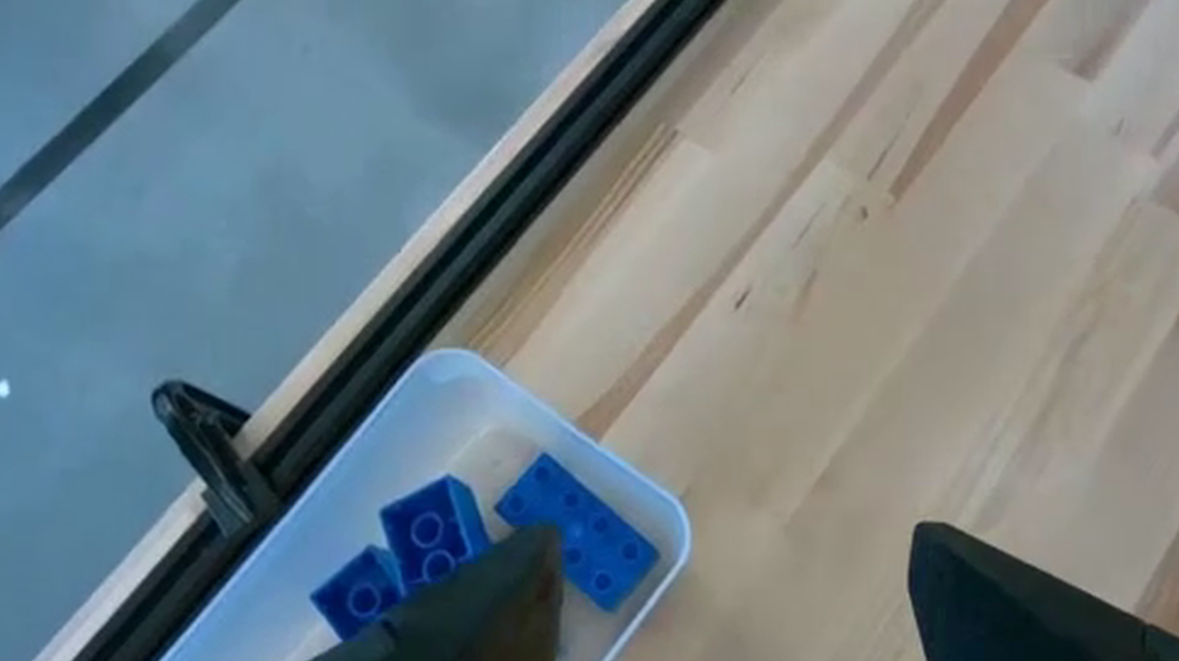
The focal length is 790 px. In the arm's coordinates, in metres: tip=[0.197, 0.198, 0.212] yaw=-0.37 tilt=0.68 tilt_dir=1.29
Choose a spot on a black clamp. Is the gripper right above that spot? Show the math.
Black clamp: at (205, 443)
Going straight down, the gripper lands at: (746, 648)
Offset right in the picture: about -0.223 m
Offset up in the picture: about 0.080 m
Picture right, in the arm's axes = (cos(yaw), sin(yaw)) = (cos(-0.37), sin(-0.37)) = (0.932, -0.362)
Picture up, in the arm's axes = (-sin(yaw), cos(yaw)) = (0.362, 0.932)
Move = offset right * picture right + offset up * picture up = -0.223 * (0.932, -0.362) + 0.080 * (0.362, 0.932) = (-0.179, 0.155) m
New position = tip + move = (0.197, 0.198) + (-0.179, 0.155) = (0.018, 0.353) m
Distance to move = sqrt((-0.179)^2 + 0.155^2) = 0.237 m
Lined up (within 0.02 m)? 0.237 >= 0.02, so no
